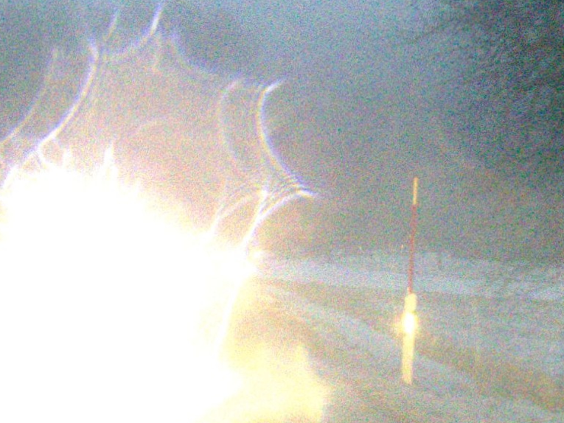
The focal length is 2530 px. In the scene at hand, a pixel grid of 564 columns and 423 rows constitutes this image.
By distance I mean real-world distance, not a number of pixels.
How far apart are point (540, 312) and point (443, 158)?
20.4 feet

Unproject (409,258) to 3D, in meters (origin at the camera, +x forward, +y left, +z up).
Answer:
(27.53, -1.39, -0.51)

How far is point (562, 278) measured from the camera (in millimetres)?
28986

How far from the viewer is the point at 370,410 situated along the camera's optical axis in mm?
23164

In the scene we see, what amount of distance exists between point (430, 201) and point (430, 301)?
3.54ft

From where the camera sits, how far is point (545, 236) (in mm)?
29061

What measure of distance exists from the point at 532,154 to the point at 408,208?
24.4 feet

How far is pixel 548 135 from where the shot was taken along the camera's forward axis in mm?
30085

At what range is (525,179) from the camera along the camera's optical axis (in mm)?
32315

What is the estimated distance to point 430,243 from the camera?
2749cm

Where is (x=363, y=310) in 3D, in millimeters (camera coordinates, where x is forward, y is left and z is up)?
(27416, -889, -1071)

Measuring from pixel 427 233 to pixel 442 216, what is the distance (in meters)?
0.25

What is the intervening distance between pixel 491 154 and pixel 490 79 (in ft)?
3.36

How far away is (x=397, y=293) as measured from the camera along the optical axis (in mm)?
27378

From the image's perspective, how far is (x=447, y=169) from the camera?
27.5 meters

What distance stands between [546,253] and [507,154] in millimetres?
4866

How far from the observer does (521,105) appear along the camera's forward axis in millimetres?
34378

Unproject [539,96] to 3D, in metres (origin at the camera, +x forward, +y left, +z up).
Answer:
(33.46, -3.39, 1.51)
